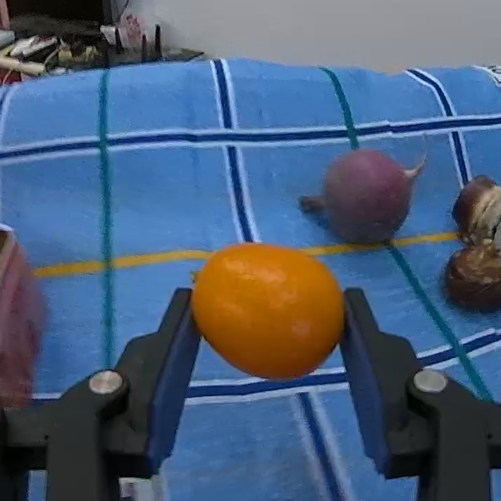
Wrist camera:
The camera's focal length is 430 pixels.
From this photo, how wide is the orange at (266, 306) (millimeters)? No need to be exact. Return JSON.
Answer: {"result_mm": 37}
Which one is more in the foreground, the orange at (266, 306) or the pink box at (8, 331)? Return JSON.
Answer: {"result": "orange"}
